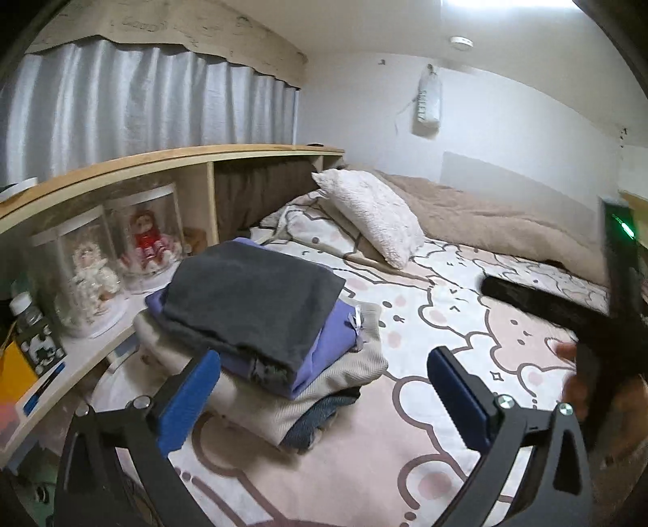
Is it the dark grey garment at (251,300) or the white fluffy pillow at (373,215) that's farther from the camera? the white fluffy pillow
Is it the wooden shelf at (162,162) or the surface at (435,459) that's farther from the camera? the wooden shelf at (162,162)
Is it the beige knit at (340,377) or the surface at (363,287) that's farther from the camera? the surface at (363,287)
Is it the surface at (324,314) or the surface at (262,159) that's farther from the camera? the surface at (262,159)
